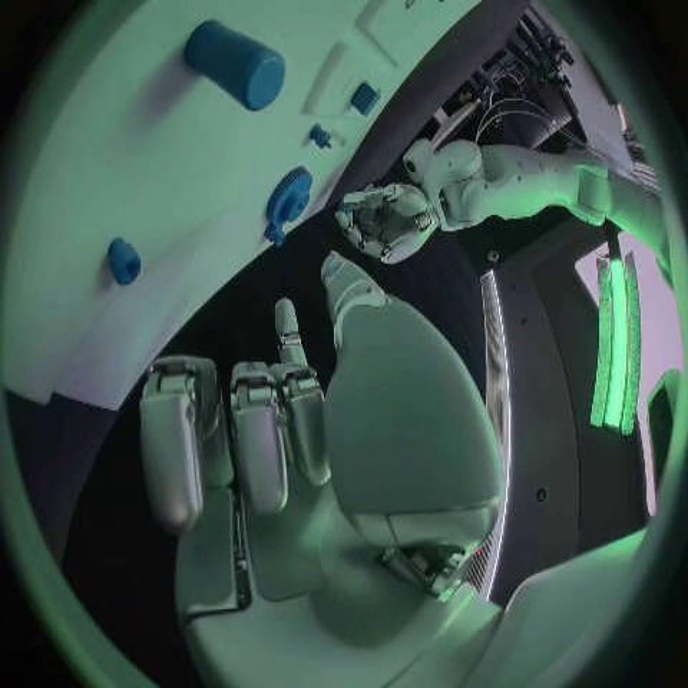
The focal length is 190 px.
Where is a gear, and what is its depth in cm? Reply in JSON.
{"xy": [285, 202], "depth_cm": 18.0}
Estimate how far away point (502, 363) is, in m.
1.373
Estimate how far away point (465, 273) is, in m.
1.820
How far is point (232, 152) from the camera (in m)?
0.085
